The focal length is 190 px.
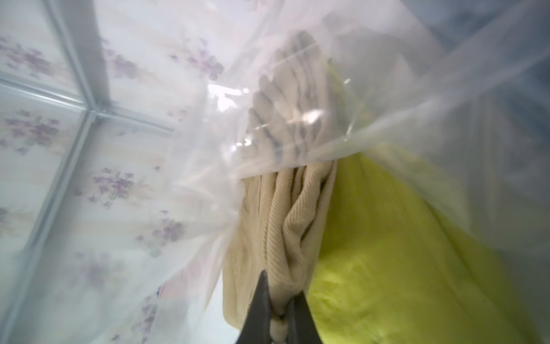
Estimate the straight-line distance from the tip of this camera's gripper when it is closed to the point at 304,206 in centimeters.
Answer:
3.7

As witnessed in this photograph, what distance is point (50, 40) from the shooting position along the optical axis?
423 millimetres

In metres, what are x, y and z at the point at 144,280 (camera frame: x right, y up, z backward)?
(-0.391, -0.302, -0.567)

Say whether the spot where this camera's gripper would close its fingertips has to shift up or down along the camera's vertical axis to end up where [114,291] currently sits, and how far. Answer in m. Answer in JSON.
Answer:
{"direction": "down", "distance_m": 0.259}

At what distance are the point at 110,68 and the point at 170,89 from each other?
0.137 meters

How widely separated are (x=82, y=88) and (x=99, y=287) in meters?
0.488

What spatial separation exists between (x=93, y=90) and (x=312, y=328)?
72.1 centimetres

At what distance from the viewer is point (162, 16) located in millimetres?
375

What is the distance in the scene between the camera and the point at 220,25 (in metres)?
0.384

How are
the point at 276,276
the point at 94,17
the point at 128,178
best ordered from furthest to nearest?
the point at 128,178 → the point at 94,17 → the point at 276,276

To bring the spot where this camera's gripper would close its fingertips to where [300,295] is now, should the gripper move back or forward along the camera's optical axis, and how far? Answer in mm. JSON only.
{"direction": "back", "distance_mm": 19}

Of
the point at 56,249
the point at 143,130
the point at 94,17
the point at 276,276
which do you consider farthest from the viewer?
the point at 143,130

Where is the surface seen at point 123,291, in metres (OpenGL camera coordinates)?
(-0.430, -0.315, -0.539)

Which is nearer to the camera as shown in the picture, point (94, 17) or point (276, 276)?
point (276, 276)

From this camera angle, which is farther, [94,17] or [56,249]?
[56,249]

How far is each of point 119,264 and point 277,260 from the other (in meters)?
0.682

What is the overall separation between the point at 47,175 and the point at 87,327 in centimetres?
38.2

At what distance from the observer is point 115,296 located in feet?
1.735

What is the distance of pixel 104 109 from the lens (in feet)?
1.927

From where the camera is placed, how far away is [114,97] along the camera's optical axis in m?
0.573

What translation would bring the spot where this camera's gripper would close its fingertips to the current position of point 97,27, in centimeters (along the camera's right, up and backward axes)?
(-37.3, 32.6, -30.4)

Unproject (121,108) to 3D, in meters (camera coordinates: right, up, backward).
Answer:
(-0.494, 0.183, -0.611)

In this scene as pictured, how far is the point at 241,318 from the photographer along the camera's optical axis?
8.14 inches

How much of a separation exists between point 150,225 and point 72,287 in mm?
205

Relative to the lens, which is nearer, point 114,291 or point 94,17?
point 94,17

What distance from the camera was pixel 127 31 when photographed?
15.89 inches

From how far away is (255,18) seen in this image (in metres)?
0.367
